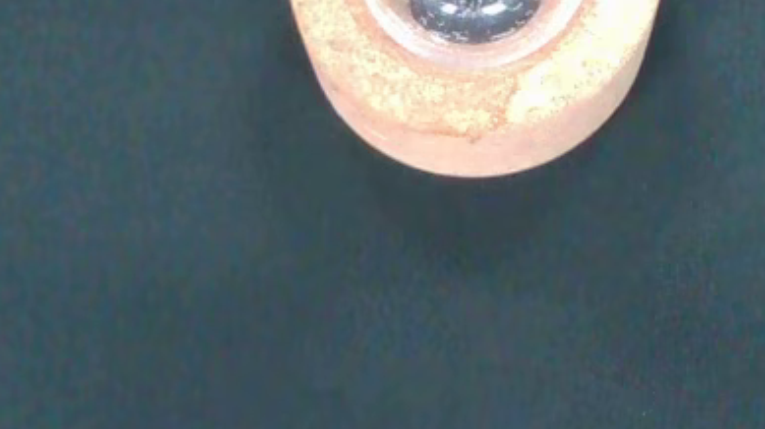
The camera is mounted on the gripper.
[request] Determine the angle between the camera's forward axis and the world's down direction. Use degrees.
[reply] 17
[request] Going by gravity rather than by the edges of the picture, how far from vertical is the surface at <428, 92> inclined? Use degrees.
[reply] 83
